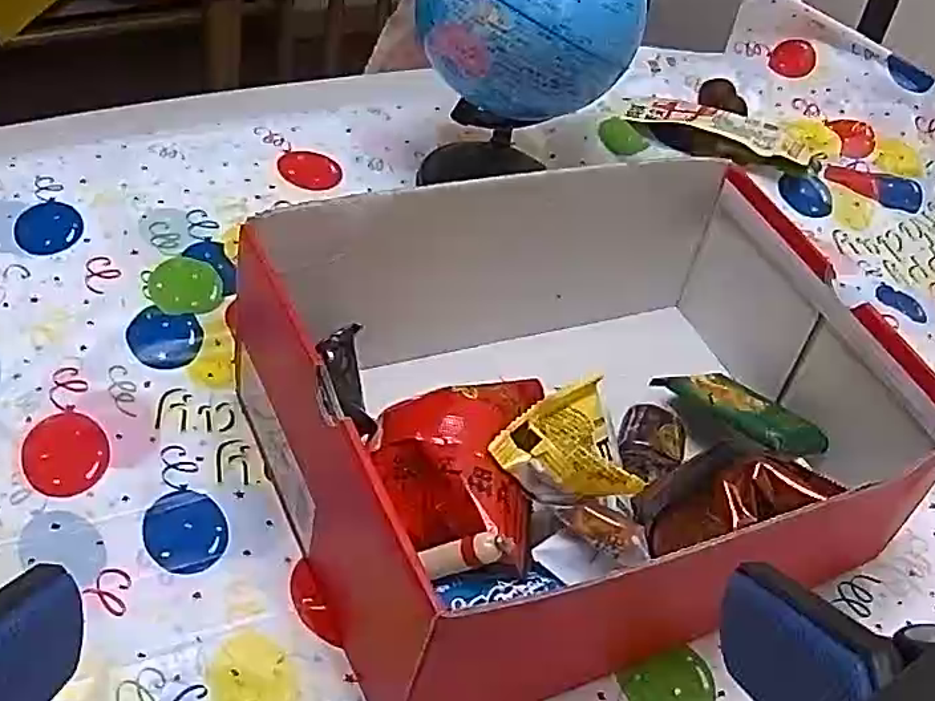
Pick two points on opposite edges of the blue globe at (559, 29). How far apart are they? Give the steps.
Actual size ≈ 13.6 cm
Opposite edges: (418, 44), (646, 20)
Apparent size = √((646 − 418)² + (44 − 20)²) = 229 px
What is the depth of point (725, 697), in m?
0.409
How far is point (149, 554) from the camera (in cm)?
42.7
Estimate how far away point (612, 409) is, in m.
0.535
